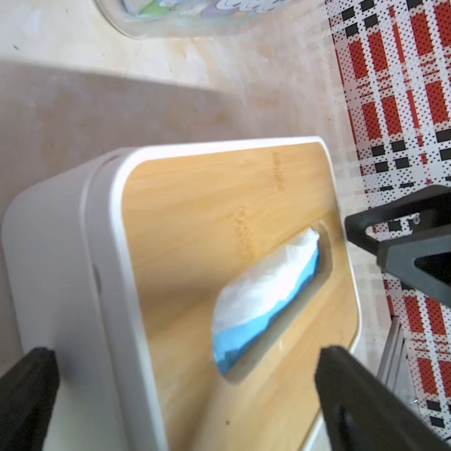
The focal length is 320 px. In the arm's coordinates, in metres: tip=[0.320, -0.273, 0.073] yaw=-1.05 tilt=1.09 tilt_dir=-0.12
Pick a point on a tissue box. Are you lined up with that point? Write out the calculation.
Tissue box: pixel (197, 210)
Spot straight below the gripper: (185, 366)
Offset right in the picture ≈ -0.002 m
Offset up in the picture ≈ 0.044 m
Picture right, in the arm's axes = (cos(yaw), sin(yaw)) = (cos(-1.05), sin(-1.05)) = (0.498, -0.867)
Picture up, in the arm's axes = (-sin(yaw), cos(yaw)) = (0.867, 0.498)
Move = offset right × picture right + offset up × picture up = -0.002 × (0.498, -0.867) + 0.044 × (0.867, 0.498) = (0.037, 0.024) m
New position = tip + move = (0.320, -0.273) + (0.037, 0.024) = (0.357, -0.249) m
Distance to move = √(0.037² + 0.024²) = 0.044 m
Lined up (within 0.02 m)? 0.044 ≥ 0.02, so no
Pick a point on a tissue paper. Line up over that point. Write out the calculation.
Tissue paper: pixel (265, 290)
Spot straight below the gripper: (185, 366)
Offset right in the picture ≈ 0.046 m
Offset up in the picture ≈ 0.022 m
Picture right, in the arm's axes = (cos(yaw), sin(yaw)) = (cos(-1.05), sin(-1.05)) = (0.498, -0.867)
Picture up, in the arm's axes = (-sin(yaw), cos(yaw)) = (0.867, 0.498)
Move = offset right × picture right + offset up × picture up = 0.046 × (0.498, -0.867) + 0.022 × (0.867, 0.498) = (0.042, -0.029) m
New position = tip + move = (0.320, -0.273) + (0.042, -0.029) = (0.362, -0.302) m
Distance to move = √(0.042² + (-0.029)²) = 0.051 m
Lined up before moving (within 0.02 m)? 0.051 ≥ 0.02, so no
